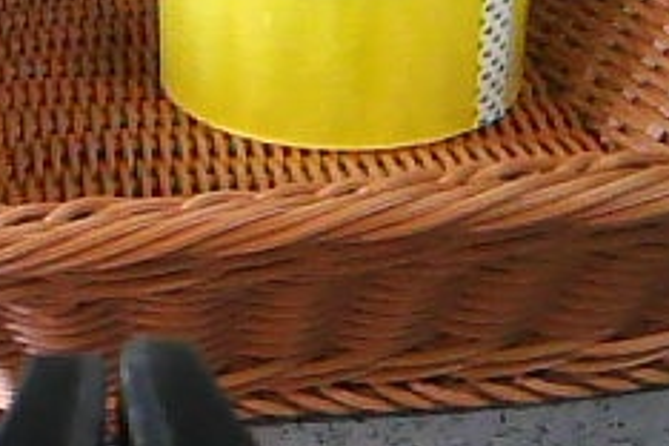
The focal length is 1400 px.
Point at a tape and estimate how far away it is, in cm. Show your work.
Pixel: (344, 10)
Opposite edges: (158, 12), (527, 12)
Size in pixels = 527 - 158 = 369 px
Actual size: about 10.8 cm
Depth = focal length * actual size / size in pixels = 1400 * 10.8 / 369 = 41.0 cm
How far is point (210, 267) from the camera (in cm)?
25.6
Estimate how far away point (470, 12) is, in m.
0.388
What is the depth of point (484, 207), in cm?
24.9
